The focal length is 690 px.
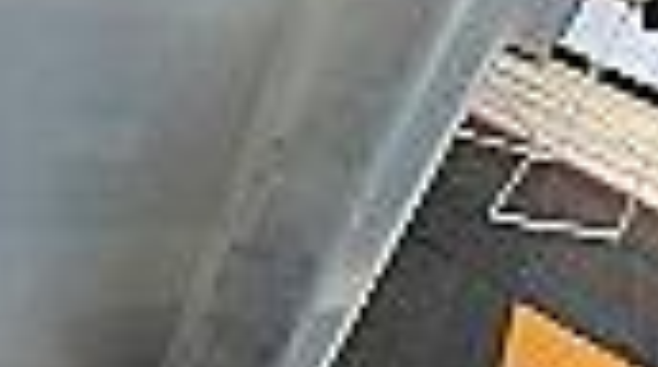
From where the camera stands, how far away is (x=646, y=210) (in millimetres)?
2787

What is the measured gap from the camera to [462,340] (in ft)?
5.92

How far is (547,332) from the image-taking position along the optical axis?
193.8 cm

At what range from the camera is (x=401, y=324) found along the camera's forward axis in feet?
5.82

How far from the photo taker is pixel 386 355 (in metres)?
1.67

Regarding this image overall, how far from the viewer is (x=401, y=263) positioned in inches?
77.18

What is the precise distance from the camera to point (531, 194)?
256.4 centimetres

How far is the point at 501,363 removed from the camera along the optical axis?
1.79 m

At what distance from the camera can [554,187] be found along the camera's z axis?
8.774 ft

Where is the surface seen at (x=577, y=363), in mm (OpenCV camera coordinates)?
(630, 459, 1884)

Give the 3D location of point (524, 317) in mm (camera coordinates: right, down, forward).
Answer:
(519, 359, 1958)
